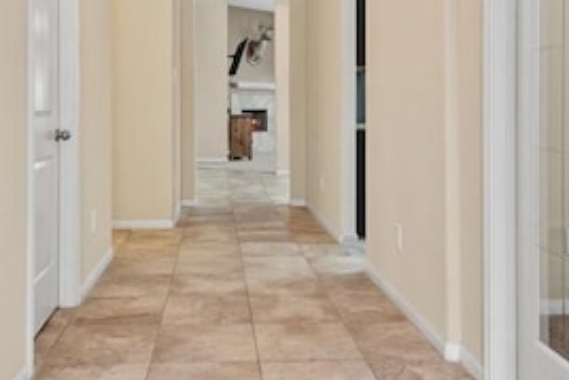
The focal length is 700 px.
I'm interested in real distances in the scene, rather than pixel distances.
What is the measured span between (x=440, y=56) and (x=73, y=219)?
6.47 ft

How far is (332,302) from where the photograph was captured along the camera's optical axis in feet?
12.3

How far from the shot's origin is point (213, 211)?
6728mm

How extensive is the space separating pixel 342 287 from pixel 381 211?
0.48 m

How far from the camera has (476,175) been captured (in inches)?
103

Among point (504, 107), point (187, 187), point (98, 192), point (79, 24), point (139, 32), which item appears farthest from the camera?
point (187, 187)

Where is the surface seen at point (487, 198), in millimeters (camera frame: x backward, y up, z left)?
(-2545, -20, -703)

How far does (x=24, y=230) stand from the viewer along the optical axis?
2553 millimetres

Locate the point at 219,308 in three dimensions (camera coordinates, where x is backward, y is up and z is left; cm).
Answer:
(-361, -58, 33)

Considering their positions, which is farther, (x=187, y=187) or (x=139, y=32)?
(x=187, y=187)

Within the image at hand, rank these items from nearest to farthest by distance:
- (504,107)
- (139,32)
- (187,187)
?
(504,107) → (139,32) → (187,187)

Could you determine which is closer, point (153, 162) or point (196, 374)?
point (196, 374)

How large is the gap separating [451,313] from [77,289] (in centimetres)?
188

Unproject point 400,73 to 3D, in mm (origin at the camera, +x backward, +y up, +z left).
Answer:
(-3494, 585, -568)

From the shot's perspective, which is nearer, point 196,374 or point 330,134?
point 196,374

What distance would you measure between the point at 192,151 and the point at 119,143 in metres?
1.45

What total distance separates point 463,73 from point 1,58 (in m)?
1.69

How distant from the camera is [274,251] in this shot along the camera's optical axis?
4.99m

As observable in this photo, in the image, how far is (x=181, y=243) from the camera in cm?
522

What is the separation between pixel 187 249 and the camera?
5.00 meters

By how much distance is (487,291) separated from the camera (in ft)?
8.51

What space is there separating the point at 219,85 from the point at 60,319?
8620 millimetres

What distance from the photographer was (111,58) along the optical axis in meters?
5.00
